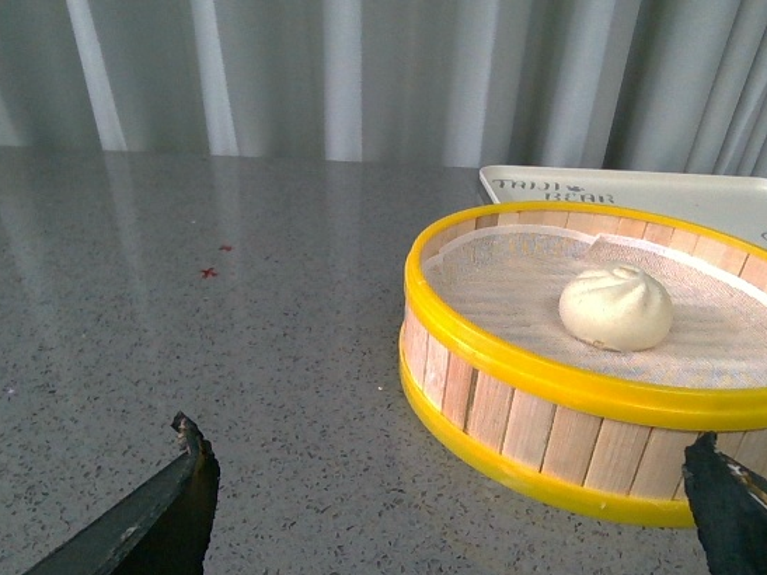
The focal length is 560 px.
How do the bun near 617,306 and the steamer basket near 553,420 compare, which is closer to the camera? The steamer basket
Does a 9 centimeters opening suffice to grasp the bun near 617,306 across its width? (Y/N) Y
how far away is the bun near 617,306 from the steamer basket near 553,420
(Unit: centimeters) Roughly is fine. 10 centimeters
